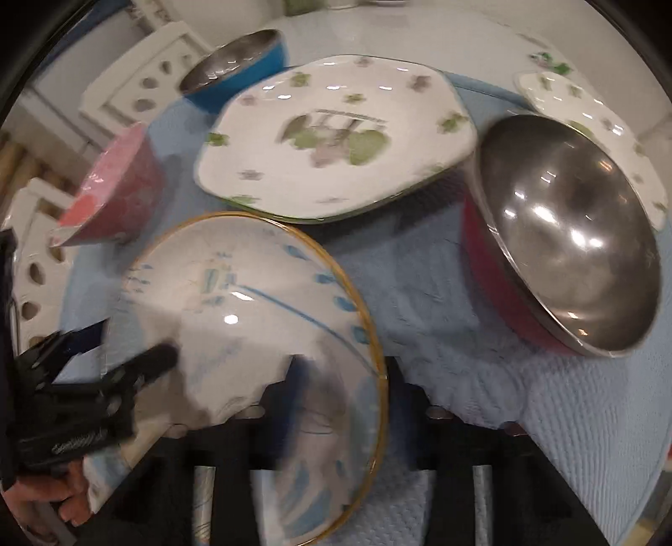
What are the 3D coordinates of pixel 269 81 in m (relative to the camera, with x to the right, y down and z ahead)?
(-0.053, -0.164, 0.148)

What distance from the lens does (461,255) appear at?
3.71 inches

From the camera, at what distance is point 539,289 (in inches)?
3.30

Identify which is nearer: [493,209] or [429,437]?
[429,437]

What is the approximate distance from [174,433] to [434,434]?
85 mm

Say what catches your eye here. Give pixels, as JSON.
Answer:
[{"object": "red steel-lined bowl", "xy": [562, 235]}, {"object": "large white floral plate", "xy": [336, 138]}, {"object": "smaller white floral plate", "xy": [588, 126]}]

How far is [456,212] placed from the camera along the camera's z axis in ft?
0.326

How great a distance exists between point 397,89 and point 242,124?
0.107 metres

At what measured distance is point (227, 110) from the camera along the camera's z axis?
145 millimetres

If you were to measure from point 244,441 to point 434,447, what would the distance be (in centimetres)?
5.8

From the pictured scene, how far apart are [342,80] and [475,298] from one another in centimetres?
17.0

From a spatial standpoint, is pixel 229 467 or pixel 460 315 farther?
pixel 460 315

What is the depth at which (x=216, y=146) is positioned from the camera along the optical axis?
13.5cm

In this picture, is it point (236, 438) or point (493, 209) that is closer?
point (236, 438)

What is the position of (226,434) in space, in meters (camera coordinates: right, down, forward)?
(-0.035, 0.046, 0.068)

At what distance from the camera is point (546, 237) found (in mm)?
89

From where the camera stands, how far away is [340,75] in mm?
140

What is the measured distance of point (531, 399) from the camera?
0.073 meters
